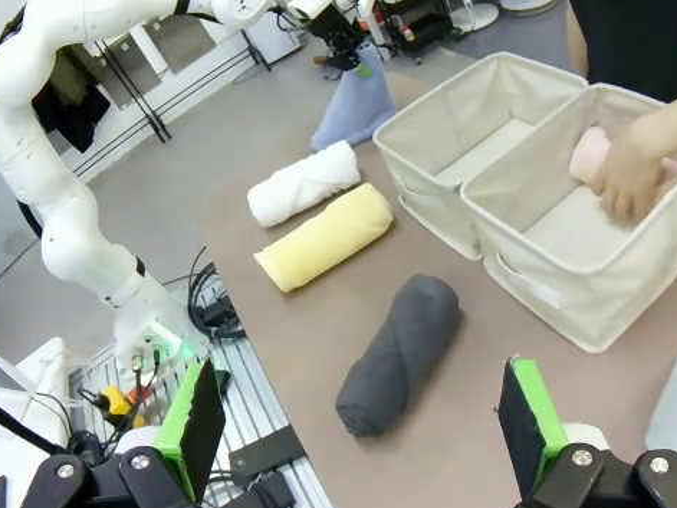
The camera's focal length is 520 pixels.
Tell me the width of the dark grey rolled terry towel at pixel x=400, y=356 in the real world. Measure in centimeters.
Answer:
approx. 8.1 cm
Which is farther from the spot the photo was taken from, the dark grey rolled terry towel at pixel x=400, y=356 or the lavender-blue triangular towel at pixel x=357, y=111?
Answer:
the lavender-blue triangular towel
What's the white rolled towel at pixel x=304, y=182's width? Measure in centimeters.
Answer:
approx. 8.4 cm
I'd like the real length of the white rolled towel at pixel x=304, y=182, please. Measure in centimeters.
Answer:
approx. 21.1 cm
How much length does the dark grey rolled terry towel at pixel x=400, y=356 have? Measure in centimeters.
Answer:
approx. 21.2 cm
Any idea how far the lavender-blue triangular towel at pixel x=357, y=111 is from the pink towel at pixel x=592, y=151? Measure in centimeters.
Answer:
approx. 49.5 cm
